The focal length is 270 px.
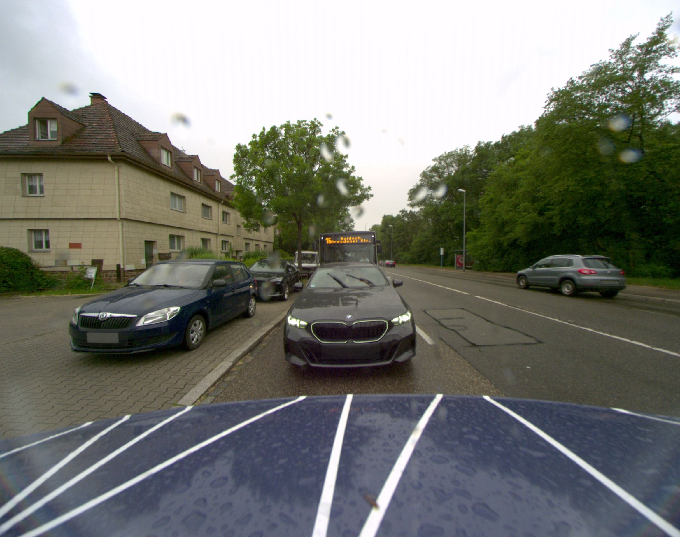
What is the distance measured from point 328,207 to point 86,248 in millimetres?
12048

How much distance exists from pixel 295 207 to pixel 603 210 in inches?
719

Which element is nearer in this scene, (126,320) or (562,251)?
(126,320)

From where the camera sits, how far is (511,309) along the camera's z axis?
7896 millimetres

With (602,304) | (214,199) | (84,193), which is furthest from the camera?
(214,199)

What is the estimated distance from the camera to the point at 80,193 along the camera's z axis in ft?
43.0

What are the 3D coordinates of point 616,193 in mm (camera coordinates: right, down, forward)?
(14291, -3860, 12988)

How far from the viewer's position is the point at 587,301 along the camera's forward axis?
9.32 meters

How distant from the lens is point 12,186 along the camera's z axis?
13110 mm

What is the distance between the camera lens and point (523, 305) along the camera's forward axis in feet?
28.1

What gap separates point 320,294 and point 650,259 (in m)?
34.4

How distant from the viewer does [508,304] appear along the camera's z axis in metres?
8.84

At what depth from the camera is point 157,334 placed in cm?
387

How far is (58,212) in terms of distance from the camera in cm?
1313

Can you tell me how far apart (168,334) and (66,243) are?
1445 centimetres

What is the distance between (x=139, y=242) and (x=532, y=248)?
99.0 ft

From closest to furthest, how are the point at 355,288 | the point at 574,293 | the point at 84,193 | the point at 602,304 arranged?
the point at 355,288 → the point at 602,304 → the point at 574,293 → the point at 84,193

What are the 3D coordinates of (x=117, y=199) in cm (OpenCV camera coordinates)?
(-1057, -329, 1307)

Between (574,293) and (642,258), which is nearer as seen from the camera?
(574,293)

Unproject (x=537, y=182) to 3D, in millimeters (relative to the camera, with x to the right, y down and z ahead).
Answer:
(16718, -7197, 21441)

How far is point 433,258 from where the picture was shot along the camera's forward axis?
5201 cm

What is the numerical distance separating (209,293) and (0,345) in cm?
414

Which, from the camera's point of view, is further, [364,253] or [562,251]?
[562,251]
